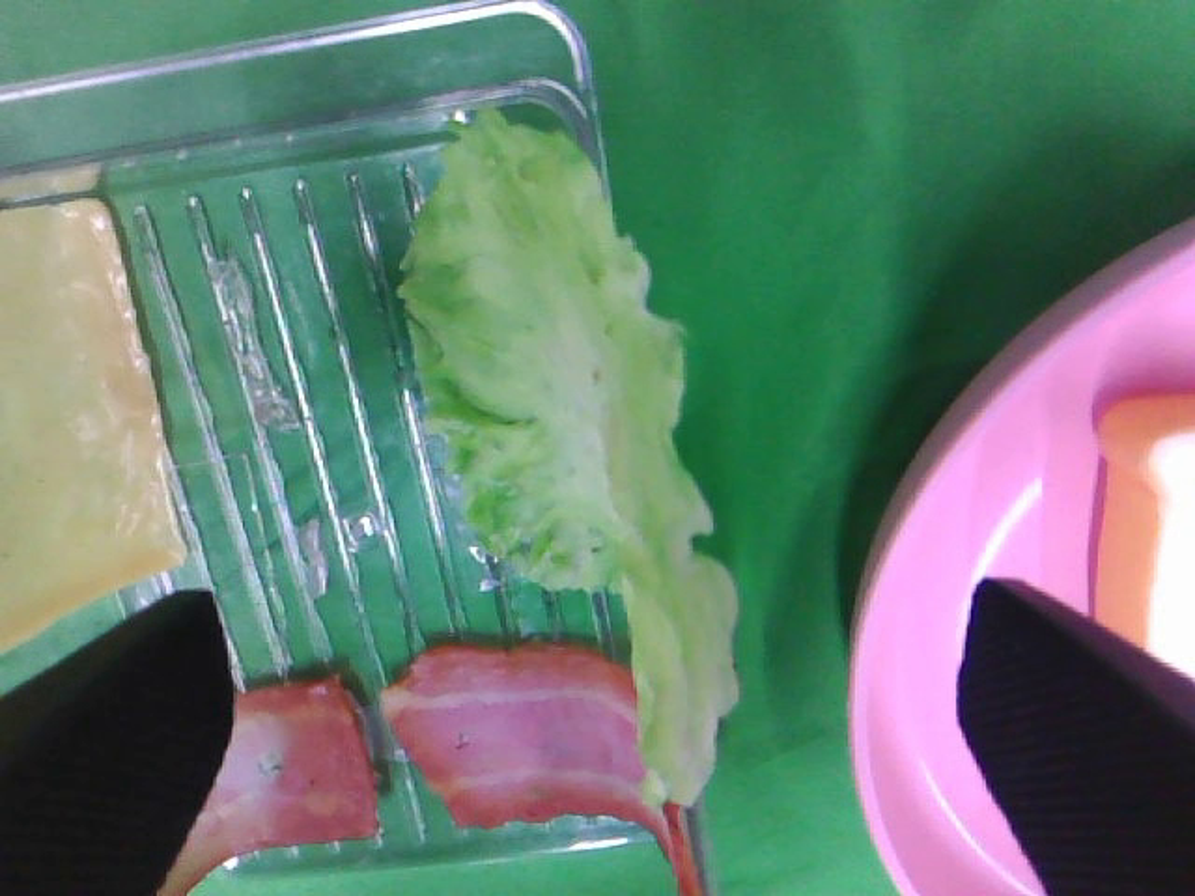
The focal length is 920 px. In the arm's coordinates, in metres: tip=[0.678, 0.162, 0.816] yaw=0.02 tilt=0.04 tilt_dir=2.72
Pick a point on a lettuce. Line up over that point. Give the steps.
Lettuce: pixel (505, 381)
Where the gripper would land: (601, 432)
Error right in the picture ≈ -0.020 m
Error up in the picture ≈ 0.011 m
Picture right, in the arm's axes = (cos(yaw), sin(yaw)) = (cos(0.02), sin(0.02)) = (1.000, 0.020)
Picture up, in the arm's axes = (-sin(yaw), cos(yaw)) = (-0.020, 1.000)
Move = error right * picture right + error up * picture up = -0.020 * (1.000, 0.020) + 0.011 * (-0.020, 1.000) = (-0.020, 0.011) m
Goal = tip + move = (0.678, 0.162) + (-0.020, 0.011) = (0.658, 0.173) m
Length of the move = sqrt((-0.020)^2 + 0.011^2) = 0.023 m
Already lined up (within 0.02 m)? 0.023 >= 0.02, so no
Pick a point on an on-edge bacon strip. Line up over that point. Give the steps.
On-edge bacon strip: pixel (525, 732)
Where the gripper would land: (601, 432)
Error right in the picture ≈ -0.017 m
Error up in the picture ≈ -0.076 m
Picture right, in the arm's axes = (cos(yaw), sin(yaw)) = (cos(0.02), sin(0.02)) = (1.000, 0.020)
Picture up, in the arm's axes = (-sin(yaw), cos(yaw)) = (-0.020, 1.000)
Move = error right * picture right + error up * picture up = -0.017 * (1.000, 0.020) + (-0.076) * (-0.020, 1.000) = (-0.015, -0.076) m
Goal = tip + move = (0.678, 0.162) + (-0.015, -0.076) = (0.663, 0.086) m
Length of the move = sqrt((-0.015)^2 + (-0.076)^2) = 0.077 m
Already lined up (within 0.02 m)? 0.077 >= 0.02, so no
